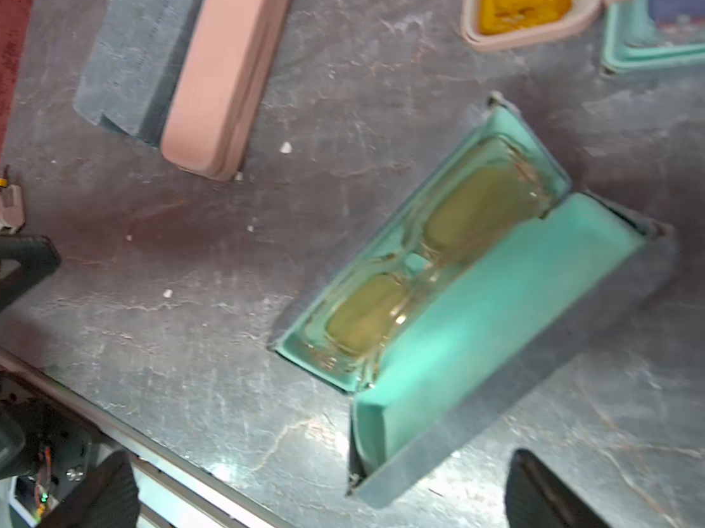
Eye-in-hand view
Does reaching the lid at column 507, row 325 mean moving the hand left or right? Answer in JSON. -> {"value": "right"}
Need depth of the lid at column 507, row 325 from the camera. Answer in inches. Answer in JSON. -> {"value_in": 8.5}
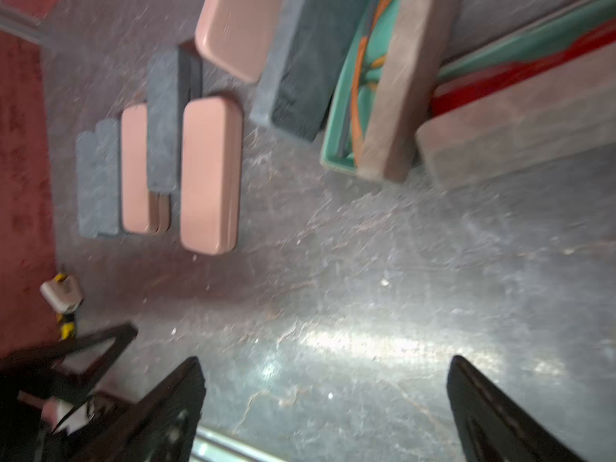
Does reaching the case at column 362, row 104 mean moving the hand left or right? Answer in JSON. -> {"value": "right"}
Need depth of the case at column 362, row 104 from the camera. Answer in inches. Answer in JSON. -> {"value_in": 8.7}
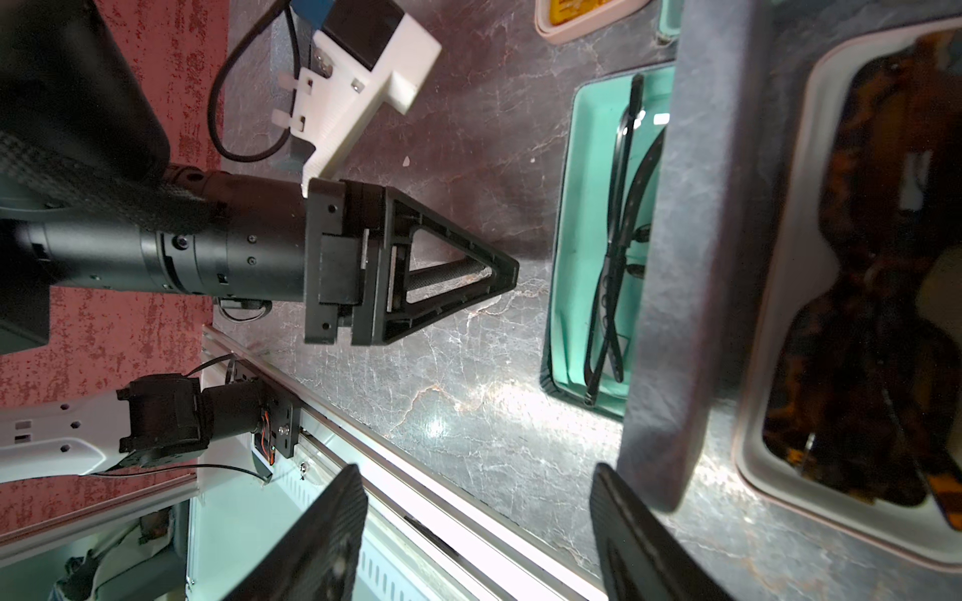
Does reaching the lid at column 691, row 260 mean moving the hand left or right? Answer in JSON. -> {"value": "right"}
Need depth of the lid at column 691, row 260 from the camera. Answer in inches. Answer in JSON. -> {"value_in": 3.6}
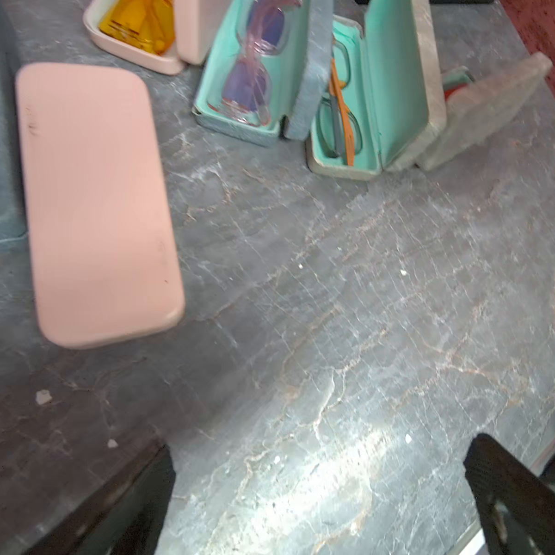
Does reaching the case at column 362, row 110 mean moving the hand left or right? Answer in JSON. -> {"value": "right"}
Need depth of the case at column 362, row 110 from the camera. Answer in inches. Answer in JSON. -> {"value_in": 11.8}
